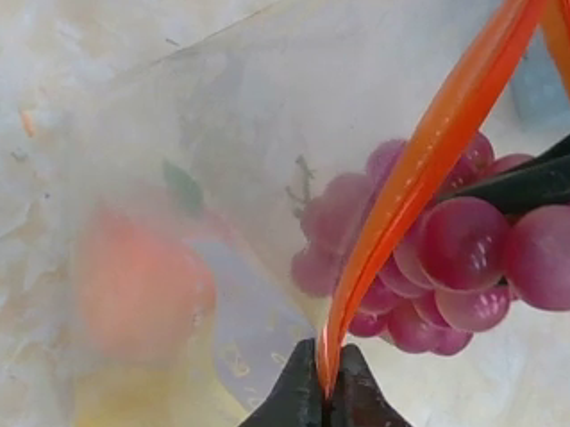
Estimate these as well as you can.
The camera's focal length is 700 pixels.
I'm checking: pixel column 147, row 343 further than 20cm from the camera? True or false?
True.
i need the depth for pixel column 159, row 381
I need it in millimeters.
349
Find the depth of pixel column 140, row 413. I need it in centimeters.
34.6
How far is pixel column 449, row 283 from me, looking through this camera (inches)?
5.0
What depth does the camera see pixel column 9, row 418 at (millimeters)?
341
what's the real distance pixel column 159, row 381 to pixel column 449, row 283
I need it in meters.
0.250
